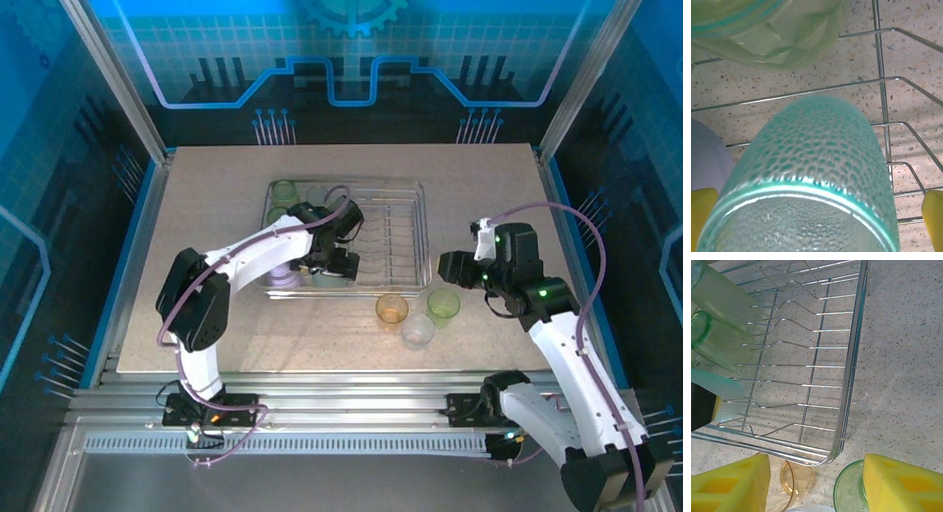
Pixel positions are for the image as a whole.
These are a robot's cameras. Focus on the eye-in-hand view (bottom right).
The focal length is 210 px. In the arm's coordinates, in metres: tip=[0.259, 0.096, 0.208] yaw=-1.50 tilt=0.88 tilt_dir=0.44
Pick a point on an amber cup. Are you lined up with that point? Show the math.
Amber cup: at (796, 478)
Spot straight below the gripper: (878, 461)
Gap right in the image ≈ -0.118 m
Gap up in the image ≈ -0.023 m
Image right, in the arm's axes = (cos(yaw), sin(yaw)) = (cos(-1.50), sin(-1.50)) = (0.071, -0.997)
Image up, in the arm's axes = (-sin(yaw), cos(yaw)) = (0.997, 0.071)
Move = gap right * image right + gap up * image up = -0.118 * (0.071, -0.997) + (-0.023) * (0.997, 0.071) = (-0.031, 0.116) m
New position = tip + move = (0.259, 0.096) + (-0.031, 0.116) = (0.228, 0.212) m
Distance to move = sqrt((-0.031)^2 + 0.116^2) = 0.120 m
Lined up (within 0.02 m)? 0.120 >= 0.02, so no
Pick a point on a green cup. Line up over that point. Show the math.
Green cup: at (851, 491)
Spot straight below the gripper: (878, 461)
Gap right in the image ≈ -0.017 m
Gap up in the image ≈ -0.027 m
Image right, in the arm's axes = (cos(yaw), sin(yaw)) = (cos(-1.50), sin(-1.50)) = (0.071, -0.997)
Image up, in the arm's axes = (-sin(yaw), cos(yaw)) = (0.997, 0.071)
Move = gap right * image right + gap up * image up = -0.017 * (0.071, -0.997) + (-0.027) * (0.997, 0.071) = (-0.028, 0.015) m
New position = tip + move = (0.259, 0.096) + (-0.028, 0.015) = (0.231, 0.111) m
Distance to move = sqrt((-0.028)^2 + 0.015^2) = 0.032 m
Lined up already (within 0.02 m)? 0.032 >= 0.02, so no
